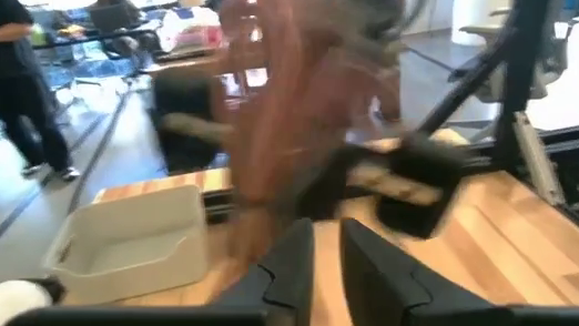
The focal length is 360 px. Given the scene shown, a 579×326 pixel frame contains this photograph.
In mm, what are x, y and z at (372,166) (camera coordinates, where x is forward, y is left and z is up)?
(203, -47, -2)

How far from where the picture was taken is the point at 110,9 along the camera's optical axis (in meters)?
3.090

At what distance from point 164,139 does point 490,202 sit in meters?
0.502

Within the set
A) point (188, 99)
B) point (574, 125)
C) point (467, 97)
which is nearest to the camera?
point (188, 99)

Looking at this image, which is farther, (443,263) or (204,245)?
(204,245)

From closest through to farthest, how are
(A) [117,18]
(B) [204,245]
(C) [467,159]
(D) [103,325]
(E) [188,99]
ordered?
(D) [103,325], (C) [467,159], (E) [188,99], (B) [204,245], (A) [117,18]

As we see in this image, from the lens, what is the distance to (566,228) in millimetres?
474

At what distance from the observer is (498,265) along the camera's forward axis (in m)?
0.438

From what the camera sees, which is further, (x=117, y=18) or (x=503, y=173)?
(x=117, y=18)

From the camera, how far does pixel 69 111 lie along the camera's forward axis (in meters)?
3.983

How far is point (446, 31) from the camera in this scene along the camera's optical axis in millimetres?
4979

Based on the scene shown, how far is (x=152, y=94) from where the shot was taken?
0.223m

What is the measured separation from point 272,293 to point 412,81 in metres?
3.645

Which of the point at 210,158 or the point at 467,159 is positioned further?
the point at 210,158

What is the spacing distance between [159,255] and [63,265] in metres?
0.123

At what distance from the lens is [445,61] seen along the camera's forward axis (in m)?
3.822

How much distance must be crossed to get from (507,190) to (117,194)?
718 mm

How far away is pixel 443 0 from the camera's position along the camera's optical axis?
4666 mm

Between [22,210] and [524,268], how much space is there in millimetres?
2894

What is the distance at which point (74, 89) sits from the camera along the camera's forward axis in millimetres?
4025

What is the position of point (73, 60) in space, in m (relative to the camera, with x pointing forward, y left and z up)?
(3.894, 2.313, 1.099)

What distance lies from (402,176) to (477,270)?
31.9cm

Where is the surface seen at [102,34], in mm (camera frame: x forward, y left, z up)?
(3183, 1635, 1120)
